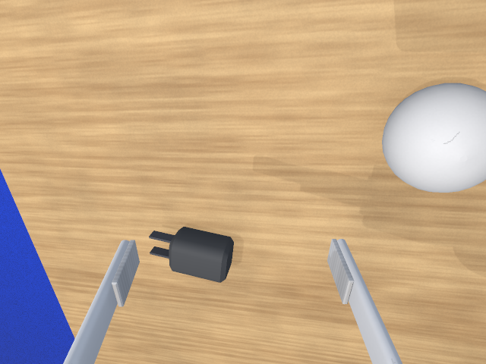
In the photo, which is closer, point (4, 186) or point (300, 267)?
point (300, 267)

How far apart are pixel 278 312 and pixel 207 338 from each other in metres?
0.07

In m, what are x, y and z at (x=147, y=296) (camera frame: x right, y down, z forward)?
(-0.073, 0.088, 0.235)

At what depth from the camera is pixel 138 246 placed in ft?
0.70

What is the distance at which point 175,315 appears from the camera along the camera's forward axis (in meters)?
0.24

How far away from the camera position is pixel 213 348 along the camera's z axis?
0.24 metres

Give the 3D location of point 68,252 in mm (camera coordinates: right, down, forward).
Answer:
(-132, 53, 232)

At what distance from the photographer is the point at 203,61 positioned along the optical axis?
5.88 inches

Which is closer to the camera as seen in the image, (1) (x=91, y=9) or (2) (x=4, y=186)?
(1) (x=91, y=9)

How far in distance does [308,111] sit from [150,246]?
13.8 centimetres

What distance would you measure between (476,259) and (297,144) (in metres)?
0.12

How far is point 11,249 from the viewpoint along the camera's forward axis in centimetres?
175.0

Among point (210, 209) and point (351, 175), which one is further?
point (210, 209)

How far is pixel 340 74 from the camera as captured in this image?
0.456ft

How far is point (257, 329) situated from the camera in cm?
22.4

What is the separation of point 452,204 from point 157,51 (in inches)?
6.55

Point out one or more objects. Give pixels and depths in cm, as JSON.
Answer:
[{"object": "charger", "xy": [197, 252], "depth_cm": 17.6}, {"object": "ball", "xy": [438, 138], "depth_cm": 10.4}]

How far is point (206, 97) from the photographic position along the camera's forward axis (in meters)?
0.16
